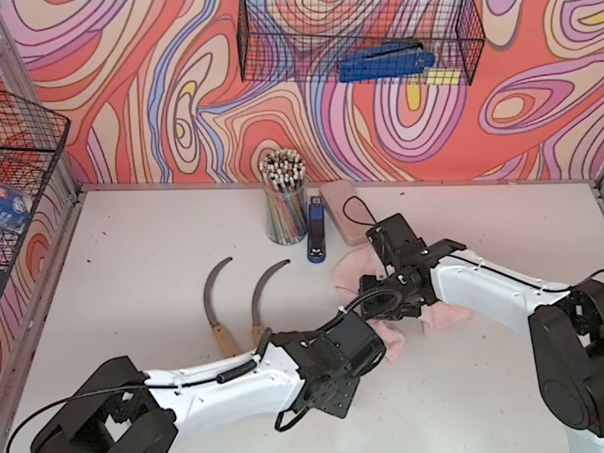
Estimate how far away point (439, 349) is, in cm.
98.1
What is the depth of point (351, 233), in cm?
112.7
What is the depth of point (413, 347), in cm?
96.9
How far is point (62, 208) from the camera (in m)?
1.247
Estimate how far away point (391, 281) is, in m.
0.842
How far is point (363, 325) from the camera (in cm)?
69.3
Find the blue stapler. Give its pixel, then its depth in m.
(316, 207), 1.152 m
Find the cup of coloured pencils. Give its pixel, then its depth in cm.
(287, 219), 107.6 cm
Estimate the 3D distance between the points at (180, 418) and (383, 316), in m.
0.476
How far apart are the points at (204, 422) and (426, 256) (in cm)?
36.8
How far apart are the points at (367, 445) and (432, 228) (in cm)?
47.0
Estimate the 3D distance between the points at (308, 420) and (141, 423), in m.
0.348
